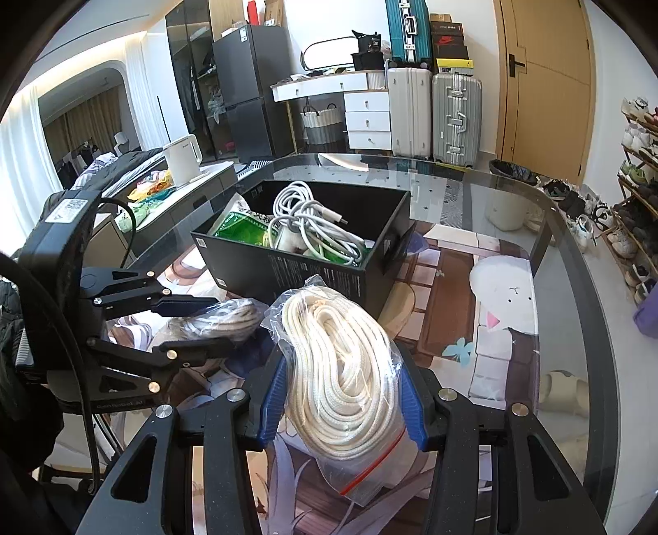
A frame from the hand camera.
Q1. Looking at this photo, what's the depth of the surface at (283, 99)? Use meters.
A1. Roughly 1.853 m

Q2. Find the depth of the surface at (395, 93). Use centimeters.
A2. Roughly 146.6 cm

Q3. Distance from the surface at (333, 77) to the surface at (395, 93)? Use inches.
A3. Roughly 21.4 in

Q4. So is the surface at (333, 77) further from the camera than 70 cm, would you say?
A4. Yes

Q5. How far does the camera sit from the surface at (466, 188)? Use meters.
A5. Roughly 0.437 m

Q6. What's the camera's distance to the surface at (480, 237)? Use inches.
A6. Roughly 12.0 in

